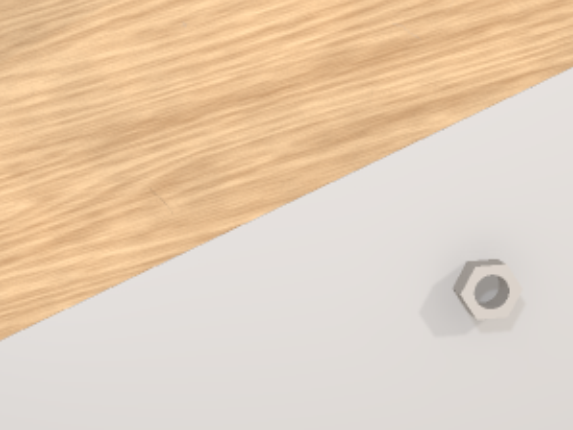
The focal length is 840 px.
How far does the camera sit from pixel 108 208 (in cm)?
29.3

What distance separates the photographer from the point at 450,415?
314 mm

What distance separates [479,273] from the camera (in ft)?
0.975

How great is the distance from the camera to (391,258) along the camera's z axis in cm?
30.4

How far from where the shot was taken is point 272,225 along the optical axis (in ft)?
0.979
